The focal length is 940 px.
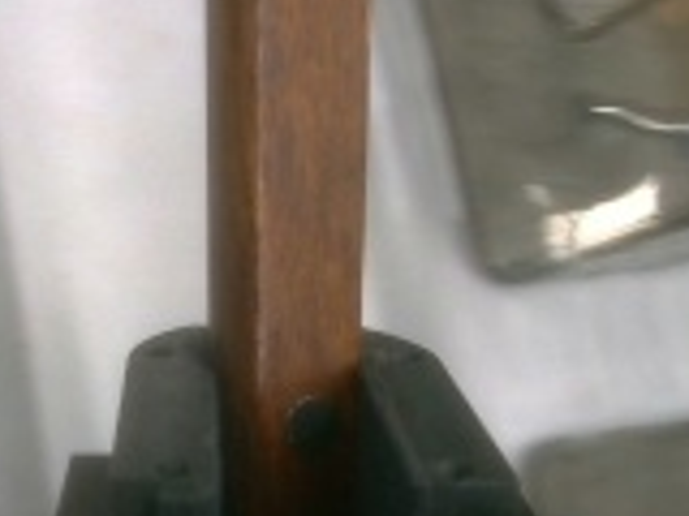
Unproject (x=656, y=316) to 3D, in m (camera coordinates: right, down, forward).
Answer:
(0.067, 0.013, 0.219)

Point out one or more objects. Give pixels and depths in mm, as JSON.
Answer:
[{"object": "fork", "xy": [290, 105], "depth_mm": 78}]

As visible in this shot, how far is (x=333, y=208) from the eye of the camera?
8.1 centimetres

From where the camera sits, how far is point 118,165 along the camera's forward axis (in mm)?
149

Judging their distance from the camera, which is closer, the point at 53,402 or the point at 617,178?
the point at 53,402

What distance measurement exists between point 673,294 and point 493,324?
5.7 cm

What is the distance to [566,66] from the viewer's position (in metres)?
0.167

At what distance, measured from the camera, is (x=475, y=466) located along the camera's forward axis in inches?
2.88

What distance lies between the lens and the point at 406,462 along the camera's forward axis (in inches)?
2.89

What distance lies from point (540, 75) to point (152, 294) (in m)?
0.077

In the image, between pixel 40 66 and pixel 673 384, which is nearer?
pixel 40 66

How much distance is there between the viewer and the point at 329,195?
80 millimetres

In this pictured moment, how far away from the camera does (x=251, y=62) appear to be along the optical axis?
0.077 metres

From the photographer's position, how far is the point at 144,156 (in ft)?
0.501

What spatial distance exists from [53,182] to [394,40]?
0.080m

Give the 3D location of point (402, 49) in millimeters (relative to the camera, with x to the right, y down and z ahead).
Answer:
(10, -41, 193)

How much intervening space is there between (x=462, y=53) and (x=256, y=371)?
120mm

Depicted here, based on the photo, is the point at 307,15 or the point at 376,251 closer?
the point at 307,15
